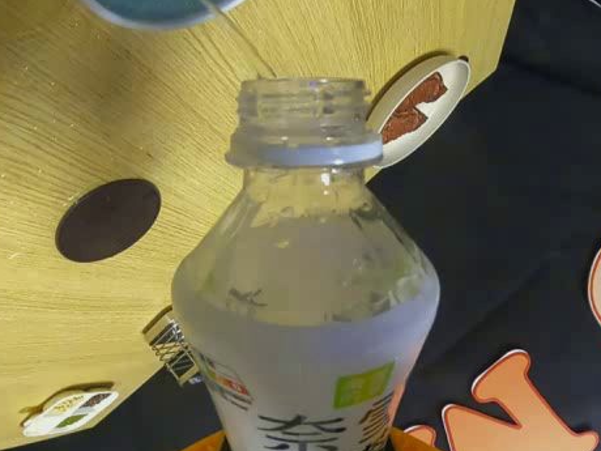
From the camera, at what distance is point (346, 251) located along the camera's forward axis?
0.268 feet

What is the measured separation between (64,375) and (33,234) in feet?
1.135

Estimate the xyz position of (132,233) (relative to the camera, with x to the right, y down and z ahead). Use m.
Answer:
(-0.162, 0.007, 0.392)

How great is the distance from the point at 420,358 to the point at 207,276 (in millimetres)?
620

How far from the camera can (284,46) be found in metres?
0.327

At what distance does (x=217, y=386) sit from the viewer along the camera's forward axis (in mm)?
91

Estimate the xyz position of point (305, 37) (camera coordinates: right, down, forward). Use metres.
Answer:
(0.003, -0.184, 0.332)

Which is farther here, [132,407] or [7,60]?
[132,407]

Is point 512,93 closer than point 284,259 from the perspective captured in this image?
No

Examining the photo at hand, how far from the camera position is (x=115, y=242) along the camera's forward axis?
0.384m

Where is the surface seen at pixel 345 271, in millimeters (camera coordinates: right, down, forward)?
(8, 10, 80)

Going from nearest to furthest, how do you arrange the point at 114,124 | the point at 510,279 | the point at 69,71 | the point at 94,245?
the point at 69,71, the point at 114,124, the point at 94,245, the point at 510,279

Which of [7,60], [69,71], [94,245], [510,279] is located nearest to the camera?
[7,60]

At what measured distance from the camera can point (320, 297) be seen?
7.7cm

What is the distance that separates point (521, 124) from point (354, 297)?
79.4 cm

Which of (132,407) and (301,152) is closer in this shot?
(301,152)

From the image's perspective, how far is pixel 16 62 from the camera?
0.180 meters

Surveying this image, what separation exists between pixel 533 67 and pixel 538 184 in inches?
12.48

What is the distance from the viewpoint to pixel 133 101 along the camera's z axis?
270 mm

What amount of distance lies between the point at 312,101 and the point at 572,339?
724mm

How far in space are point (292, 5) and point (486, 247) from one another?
21.19 inches

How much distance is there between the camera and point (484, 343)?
615 millimetres

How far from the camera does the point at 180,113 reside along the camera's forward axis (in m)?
0.315
